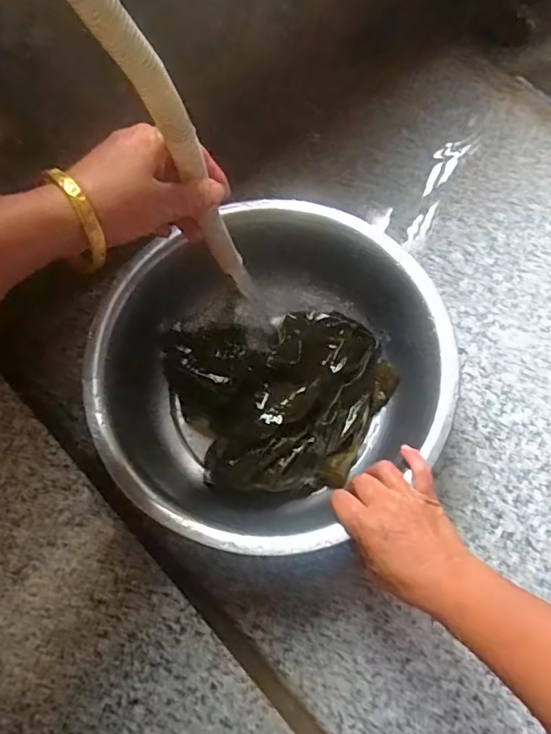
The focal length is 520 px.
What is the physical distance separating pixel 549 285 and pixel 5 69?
60.3 centimetres

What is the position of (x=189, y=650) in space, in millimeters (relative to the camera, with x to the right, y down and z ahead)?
(-75, 247, 456)

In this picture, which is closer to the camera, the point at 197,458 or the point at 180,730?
the point at 180,730

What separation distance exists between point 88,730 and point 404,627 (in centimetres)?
28.8

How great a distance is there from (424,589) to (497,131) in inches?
24.80

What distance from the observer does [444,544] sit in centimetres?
38.7

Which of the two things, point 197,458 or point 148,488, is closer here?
point 148,488

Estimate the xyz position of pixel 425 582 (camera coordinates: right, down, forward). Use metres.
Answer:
(0.105, 0.150, 0.365)

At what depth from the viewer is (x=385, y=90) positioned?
710mm

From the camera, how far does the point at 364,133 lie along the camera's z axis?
698 millimetres

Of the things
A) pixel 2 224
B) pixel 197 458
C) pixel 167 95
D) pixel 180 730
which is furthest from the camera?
pixel 197 458

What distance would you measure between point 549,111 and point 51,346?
0.724 meters

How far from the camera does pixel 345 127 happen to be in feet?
2.278

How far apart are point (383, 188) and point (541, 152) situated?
22.5 cm

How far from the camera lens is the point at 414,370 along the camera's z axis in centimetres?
51.7

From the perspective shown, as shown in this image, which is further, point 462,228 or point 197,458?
point 462,228

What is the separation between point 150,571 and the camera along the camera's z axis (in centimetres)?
47.4

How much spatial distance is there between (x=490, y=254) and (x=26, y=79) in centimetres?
53.1

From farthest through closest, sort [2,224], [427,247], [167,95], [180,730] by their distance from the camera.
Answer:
1. [427,247]
2. [180,730]
3. [167,95]
4. [2,224]

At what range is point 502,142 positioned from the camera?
2.342ft

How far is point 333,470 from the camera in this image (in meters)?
0.533

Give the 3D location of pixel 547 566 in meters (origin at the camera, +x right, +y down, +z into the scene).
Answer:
(0.269, 0.198, 0.518)

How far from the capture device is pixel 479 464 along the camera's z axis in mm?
557
